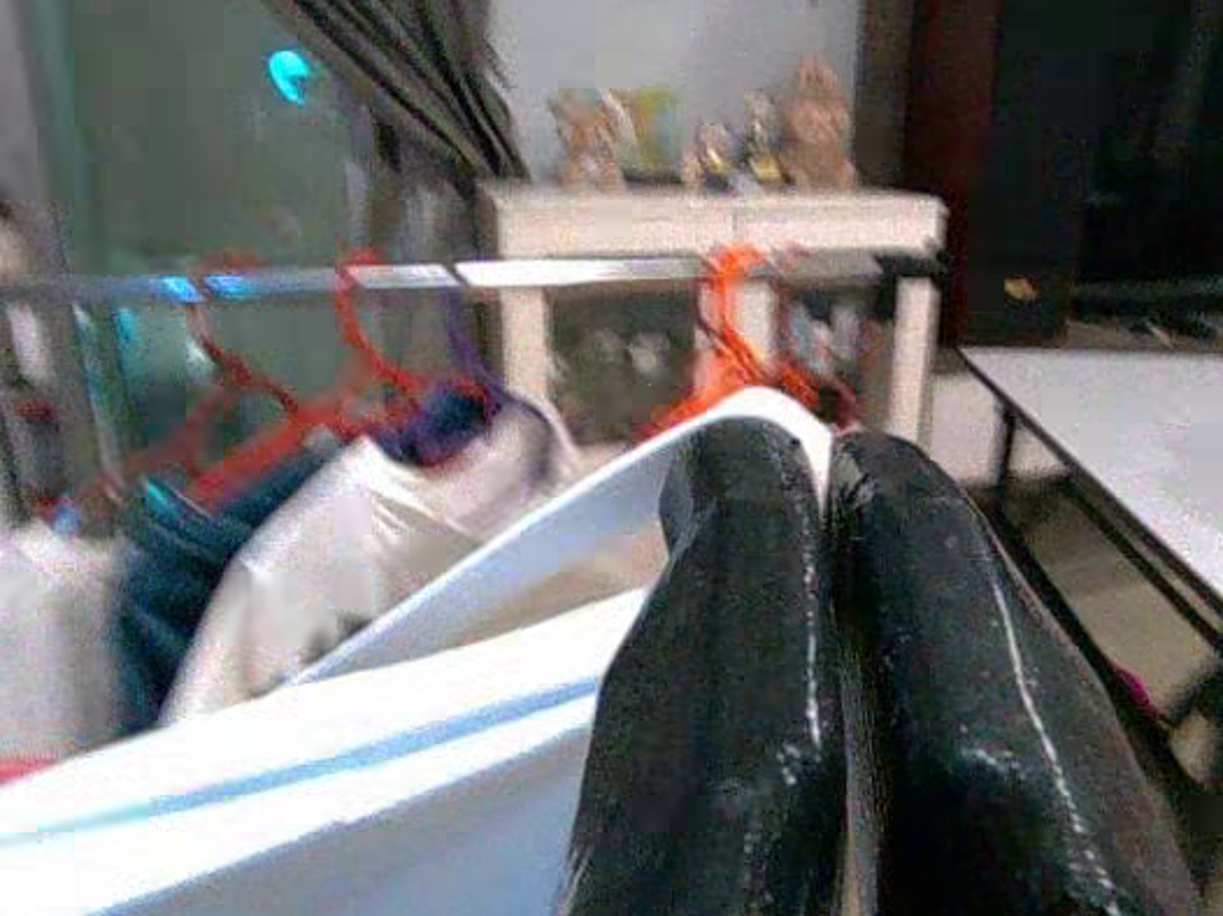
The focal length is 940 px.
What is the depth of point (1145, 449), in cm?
87.7
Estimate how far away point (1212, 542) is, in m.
0.710
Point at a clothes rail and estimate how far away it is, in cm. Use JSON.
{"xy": [824, 268], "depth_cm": 67.5}
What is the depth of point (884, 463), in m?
0.086
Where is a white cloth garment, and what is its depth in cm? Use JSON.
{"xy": [375, 526], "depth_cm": 53.5}
